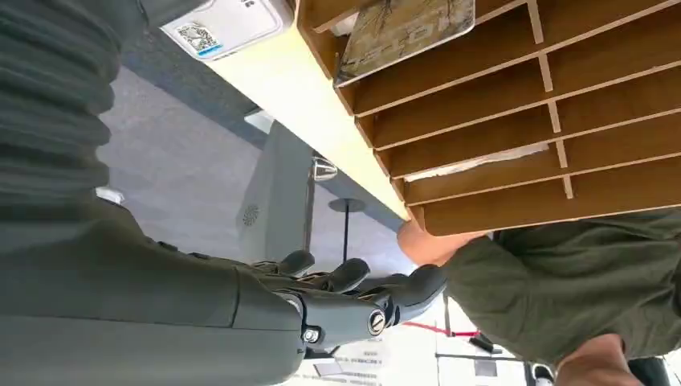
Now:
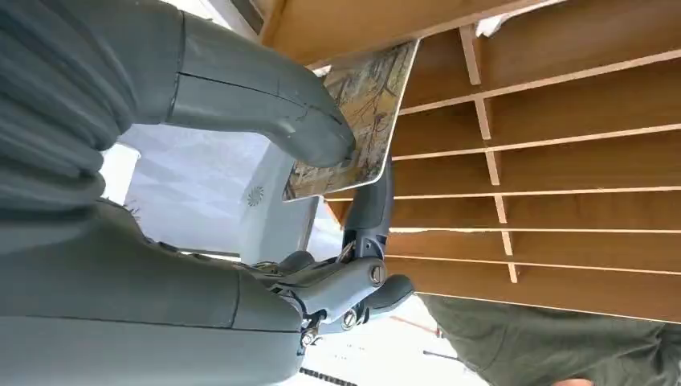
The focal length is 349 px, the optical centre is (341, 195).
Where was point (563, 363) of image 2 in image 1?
[589, 321]
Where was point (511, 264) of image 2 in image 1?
[567, 177]
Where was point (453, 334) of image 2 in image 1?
[475, 311]
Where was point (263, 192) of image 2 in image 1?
[257, 210]
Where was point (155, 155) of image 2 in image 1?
[139, 195]
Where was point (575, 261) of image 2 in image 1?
[633, 157]
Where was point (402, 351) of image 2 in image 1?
[415, 356]
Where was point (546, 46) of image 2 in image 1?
out of view
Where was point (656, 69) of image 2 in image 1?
out of view
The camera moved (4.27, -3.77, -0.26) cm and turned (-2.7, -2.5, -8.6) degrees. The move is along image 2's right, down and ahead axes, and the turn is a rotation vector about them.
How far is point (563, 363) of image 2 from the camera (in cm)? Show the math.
Match in image 1: (589, 321)
Lens distortion: small
Without the rotation = (589, 321) rotated by (2.7, 2.5, 8.6) degrees = (587, 343)
Disparity in x = 587 - 563 = 24 px
Pixels from centre = 587 - 341 = 246 px
Depth = (focal length * move right - pixels from centre * move ahead) / disparity = (349 * 4.27 - 246 * (-0.26)) / 24 = (1490.23 - (-63.96)) / 24 = 1554.19 / 24 = 64.8 cm
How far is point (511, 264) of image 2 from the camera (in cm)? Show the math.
Match in image 1: (567, 177)
Lens distortion: small
Without the rotation = (567, 177) rotated by (2.7, 2.5, 8.6) degrees = (591, 196)
Disparity in x = 591 - 511 = 80 px
Pixels from centre = 591 - 341 = 250 px
Depth = (focal length * move right - pixels from centre * move ahead) / disparity = (349 * 4.27 - 250 * (-0.26)) / 80 = (1490.23 - (-65)) / 80 = 1555.23 / 80 = 19.4 cm
